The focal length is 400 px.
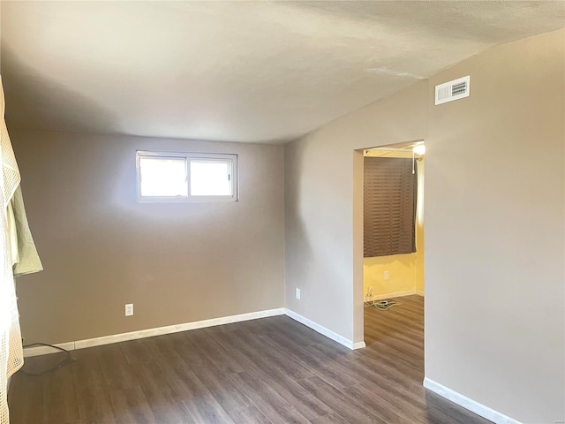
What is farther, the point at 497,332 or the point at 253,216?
the point at 253,216

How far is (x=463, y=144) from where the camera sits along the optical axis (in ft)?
9.01

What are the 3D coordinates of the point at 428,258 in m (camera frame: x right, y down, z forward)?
(1.10, 0.35, 3.03)

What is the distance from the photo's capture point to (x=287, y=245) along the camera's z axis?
490 cm

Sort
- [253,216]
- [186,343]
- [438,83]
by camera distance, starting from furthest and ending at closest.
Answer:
1. [253,216]
2. [186,343]
3. [438,83]

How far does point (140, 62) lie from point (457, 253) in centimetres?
243

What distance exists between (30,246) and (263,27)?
5.79 ft

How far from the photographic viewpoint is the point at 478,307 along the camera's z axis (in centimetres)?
268

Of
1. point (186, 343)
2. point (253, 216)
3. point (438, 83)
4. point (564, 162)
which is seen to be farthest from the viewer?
point (253, 216)

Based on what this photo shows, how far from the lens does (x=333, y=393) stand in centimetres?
297

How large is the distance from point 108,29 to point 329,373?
289 centimetres

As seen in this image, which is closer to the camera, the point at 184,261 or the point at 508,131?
the point at 508,131

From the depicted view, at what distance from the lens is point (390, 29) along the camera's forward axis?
2205mm

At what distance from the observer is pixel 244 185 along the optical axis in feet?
15.4

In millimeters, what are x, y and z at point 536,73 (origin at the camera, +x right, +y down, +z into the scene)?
(1466, -798, 2322)

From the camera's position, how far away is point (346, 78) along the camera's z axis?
2.94 meters

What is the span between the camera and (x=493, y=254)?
257cm

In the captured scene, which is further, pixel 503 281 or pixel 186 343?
pixel 186 343

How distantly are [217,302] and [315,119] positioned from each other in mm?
2287

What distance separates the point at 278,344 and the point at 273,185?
1851 mm

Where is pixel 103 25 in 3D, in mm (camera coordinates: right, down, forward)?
(-899, -939, 2023)

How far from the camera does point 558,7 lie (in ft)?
6.39

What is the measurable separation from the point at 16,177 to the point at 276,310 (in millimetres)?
3413
